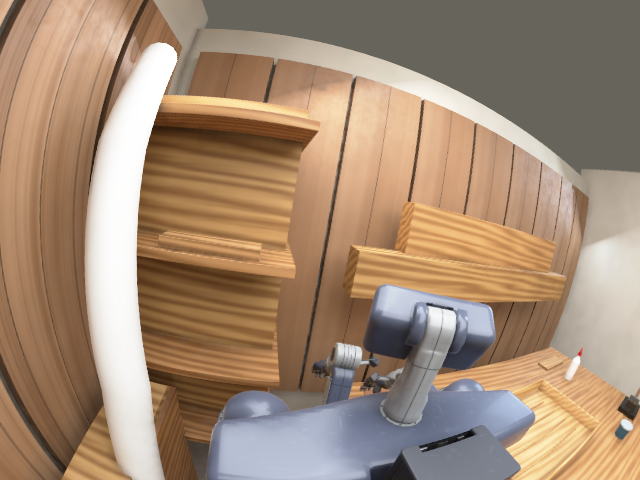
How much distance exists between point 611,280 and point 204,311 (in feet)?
11.44

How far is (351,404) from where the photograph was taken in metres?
0.33

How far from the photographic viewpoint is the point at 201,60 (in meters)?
1.01

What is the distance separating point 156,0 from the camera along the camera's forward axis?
0.55 meters

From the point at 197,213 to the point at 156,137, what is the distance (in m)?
0.31

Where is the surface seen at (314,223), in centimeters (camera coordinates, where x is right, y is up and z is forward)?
(-2.7, 8.2, 128.6)

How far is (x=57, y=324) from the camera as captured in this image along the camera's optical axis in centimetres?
41.8

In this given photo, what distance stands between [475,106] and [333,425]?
6.255 feet

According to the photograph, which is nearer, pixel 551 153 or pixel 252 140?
pixel 252 140

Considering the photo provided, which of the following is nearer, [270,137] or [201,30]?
[270,137]

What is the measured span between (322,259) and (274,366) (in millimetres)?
674

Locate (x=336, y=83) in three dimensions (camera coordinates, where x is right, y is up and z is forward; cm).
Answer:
(8.5, 80.2, 116.3)

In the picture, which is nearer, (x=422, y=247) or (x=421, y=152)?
(x=422, y=247)

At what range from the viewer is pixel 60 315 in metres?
0.44

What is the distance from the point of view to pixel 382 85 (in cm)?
120.3

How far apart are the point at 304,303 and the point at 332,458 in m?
1.14

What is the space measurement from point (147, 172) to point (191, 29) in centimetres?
93.3

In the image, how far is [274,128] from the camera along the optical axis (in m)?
0.67

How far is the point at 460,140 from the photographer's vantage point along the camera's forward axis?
52.81 inches

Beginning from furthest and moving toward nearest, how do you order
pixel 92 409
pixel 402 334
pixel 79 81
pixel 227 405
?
pixel 92 409 > pixel 79 81 > pixel 227 405 > pixel 402 334

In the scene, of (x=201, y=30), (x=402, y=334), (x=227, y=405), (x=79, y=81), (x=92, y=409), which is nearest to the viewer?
(x=402, y=334)

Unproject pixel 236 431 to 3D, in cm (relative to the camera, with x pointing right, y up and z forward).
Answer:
(-10.2, -23.3, 24.5)

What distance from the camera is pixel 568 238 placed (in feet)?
5.75
